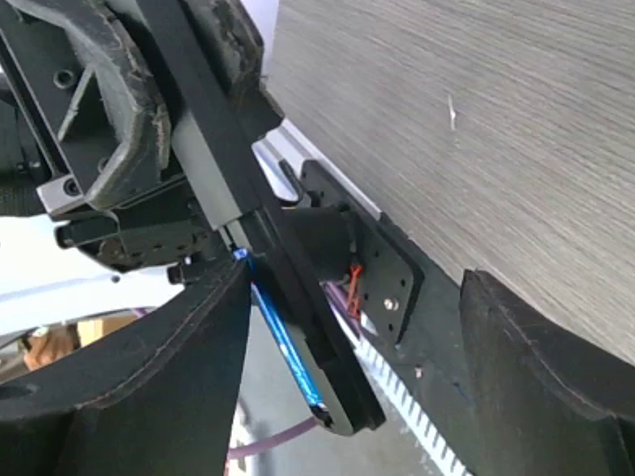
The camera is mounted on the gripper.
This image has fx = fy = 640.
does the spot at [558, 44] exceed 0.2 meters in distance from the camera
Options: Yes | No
Yes
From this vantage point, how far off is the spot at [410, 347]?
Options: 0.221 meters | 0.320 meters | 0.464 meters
0.464 meters
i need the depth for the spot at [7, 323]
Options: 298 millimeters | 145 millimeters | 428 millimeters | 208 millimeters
428 millimeters
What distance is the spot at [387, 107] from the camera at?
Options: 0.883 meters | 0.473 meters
0.473 meters
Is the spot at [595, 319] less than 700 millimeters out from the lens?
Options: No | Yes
Yes
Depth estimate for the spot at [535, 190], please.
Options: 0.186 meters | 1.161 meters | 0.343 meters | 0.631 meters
0.343 meters
